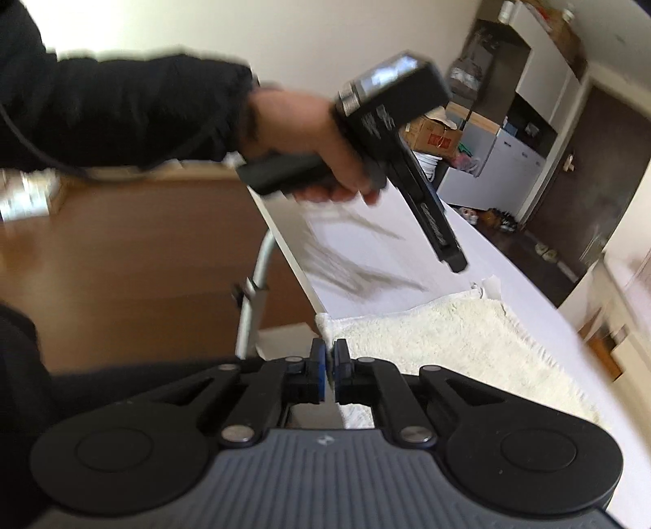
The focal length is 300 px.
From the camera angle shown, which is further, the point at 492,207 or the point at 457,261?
the point at 492,207

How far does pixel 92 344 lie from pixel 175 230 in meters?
0.70

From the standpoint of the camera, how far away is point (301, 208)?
341mm

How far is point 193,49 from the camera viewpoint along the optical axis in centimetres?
113.8

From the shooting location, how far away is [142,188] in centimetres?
147.2

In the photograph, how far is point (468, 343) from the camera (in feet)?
0.74

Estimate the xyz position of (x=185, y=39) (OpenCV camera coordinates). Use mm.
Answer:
(-736, -1236, 1073)

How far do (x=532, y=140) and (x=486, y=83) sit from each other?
1077mm

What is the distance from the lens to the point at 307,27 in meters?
1.27

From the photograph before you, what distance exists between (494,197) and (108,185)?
3168 millimetres

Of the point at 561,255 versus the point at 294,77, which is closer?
the point at 294,77

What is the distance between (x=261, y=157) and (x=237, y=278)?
1.01 meters

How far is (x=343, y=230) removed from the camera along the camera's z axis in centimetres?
32.9

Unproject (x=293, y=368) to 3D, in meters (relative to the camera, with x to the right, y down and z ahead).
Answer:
(-0.011, 0.030, 0.096)

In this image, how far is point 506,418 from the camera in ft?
0.18

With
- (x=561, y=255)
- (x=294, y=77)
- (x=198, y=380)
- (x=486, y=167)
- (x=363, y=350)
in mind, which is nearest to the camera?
(x=198, y=380)

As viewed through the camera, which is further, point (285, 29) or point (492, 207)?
point (492, 207)

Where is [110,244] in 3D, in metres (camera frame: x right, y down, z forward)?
(-0.956, -0.141, 1.077)

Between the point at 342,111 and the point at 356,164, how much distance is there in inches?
1.65

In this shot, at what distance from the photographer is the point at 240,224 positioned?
4.803ft

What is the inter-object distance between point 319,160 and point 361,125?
44 millimetres

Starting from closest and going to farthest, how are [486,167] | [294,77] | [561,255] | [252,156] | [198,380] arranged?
[198,380] < [252,156] < [294,77] < [486,167] < [561,255]

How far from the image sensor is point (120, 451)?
42 mm
